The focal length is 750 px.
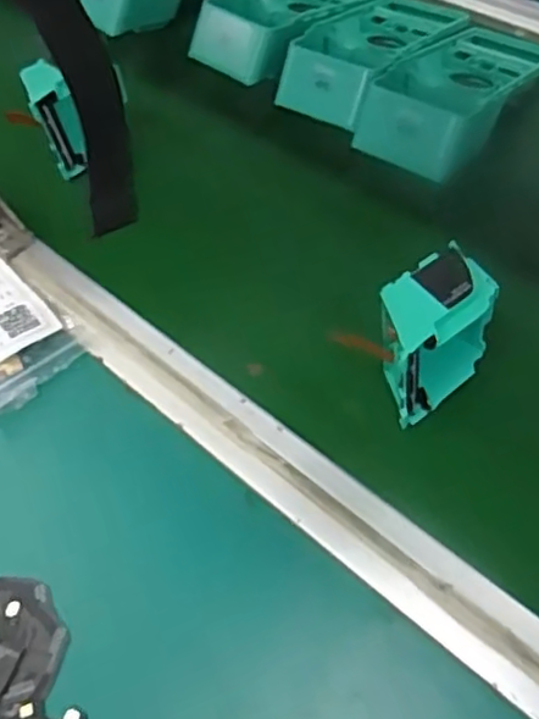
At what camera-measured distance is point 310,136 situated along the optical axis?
55.0cm

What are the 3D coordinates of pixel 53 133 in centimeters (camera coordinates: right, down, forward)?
(-15.6, -16.3, 54.1)

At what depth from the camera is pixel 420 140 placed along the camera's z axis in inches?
19.29

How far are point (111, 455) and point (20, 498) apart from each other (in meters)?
0.053

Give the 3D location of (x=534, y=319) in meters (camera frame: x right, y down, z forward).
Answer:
(0.160, -0.024, 0.445)

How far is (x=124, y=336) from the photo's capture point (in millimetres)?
474

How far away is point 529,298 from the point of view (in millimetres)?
451

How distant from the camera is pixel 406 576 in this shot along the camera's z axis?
14.59 inches

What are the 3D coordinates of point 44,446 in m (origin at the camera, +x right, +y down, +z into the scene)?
(-0.126, 0.047, 0.440)

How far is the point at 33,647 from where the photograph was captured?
37.9 cm

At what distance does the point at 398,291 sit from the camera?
1.246ft

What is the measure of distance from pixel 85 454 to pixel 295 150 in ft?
0.882

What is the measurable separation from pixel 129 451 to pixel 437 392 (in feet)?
0.574

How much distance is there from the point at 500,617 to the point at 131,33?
0.545 m

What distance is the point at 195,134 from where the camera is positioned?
58.9 centimetres

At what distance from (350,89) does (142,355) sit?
237 millimetres

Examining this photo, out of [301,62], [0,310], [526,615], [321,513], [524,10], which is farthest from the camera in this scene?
[524,10]

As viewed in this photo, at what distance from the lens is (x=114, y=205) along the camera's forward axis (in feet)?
1.200

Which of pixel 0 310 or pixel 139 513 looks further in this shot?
pixel 0 310

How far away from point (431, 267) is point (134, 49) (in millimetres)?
397

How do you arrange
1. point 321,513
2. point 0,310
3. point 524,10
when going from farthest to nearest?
point 524,10 → point 0,310 → point 321,513

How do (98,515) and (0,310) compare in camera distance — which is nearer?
(98,515)

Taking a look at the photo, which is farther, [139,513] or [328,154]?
[328,154]
